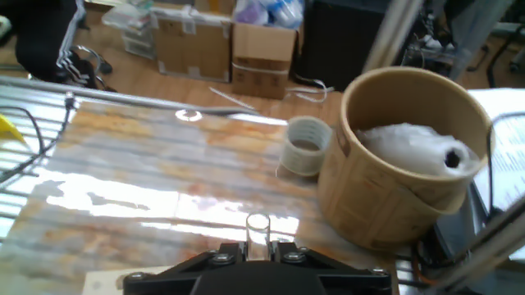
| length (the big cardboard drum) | 27.7 centimeters |
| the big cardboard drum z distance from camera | 48.8 centimeters |
